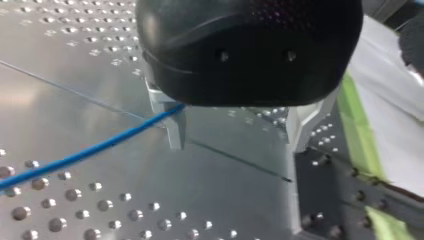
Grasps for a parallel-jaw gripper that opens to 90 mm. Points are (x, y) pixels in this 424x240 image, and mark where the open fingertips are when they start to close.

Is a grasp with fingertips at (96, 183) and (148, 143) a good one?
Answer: No

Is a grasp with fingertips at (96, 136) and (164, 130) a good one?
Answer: Yes

